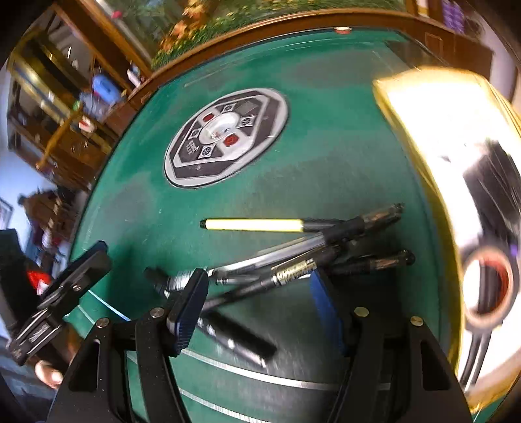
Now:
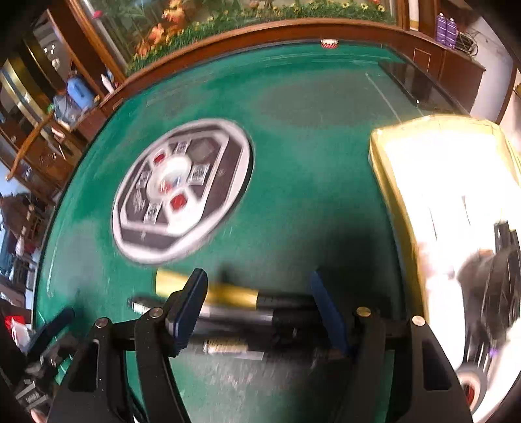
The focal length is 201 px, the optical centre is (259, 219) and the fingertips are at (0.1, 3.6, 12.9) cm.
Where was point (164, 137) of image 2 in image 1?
[210, 104]
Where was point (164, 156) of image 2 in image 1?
[212, 115]
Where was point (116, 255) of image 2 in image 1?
[170, 188]
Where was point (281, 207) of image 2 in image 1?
[314, 133]
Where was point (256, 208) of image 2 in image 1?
[296, 135]
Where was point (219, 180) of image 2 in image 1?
[264, 122]
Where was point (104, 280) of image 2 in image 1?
[156, 211]
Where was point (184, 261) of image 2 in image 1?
[238, 176]
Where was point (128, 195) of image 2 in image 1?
[181, 145]
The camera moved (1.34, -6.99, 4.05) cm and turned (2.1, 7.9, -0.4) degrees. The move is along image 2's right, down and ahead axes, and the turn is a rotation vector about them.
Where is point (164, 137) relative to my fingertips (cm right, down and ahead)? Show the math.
In image 1: (210, 104)
Lens distortion: too large to triangulate
Depth by eye ≈ 24.8 cm
Right of the camera ≈ -13.7 cm
Down from the camera ≈ -11.8 cm
From the fingertips = (right, down, depth) - fingertips = (-13.7, -11.8, 24.8) - (0.1, 3.6, 12.9) = (-13.8, -15.4, 11.9) cm
Is that point where the fingertips would close? no
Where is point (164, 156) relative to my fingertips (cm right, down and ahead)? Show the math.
In image 1: (212, 115)
Lens distortion: too large to triangulate
Depth by eye ≈ 22.3 cm
Right of the camera ≈ -12.0 cm
Down from the camera ≈ -7.8 cm
From the fingertips = (right, down, depth) - fingertips = (-12.0, -7.8, 22.3) - (0.1, 3.6, 12.9) = (-12.1, -11.4, 9.4) cm
Is that point where the fingertips would close? no
